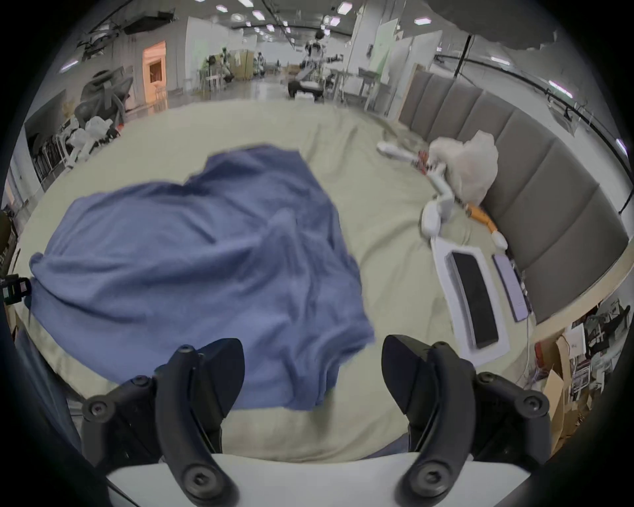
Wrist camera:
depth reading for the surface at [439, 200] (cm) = 29.9
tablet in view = True.
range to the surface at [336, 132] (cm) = 47.5
